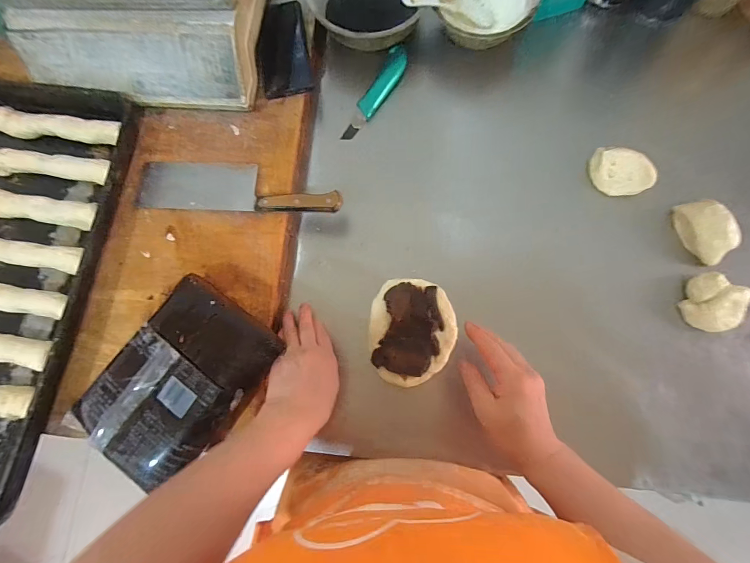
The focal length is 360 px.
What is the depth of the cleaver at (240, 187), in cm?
50.7
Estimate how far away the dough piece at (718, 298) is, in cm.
47.3
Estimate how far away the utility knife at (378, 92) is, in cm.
56.3
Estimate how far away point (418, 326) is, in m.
0.485
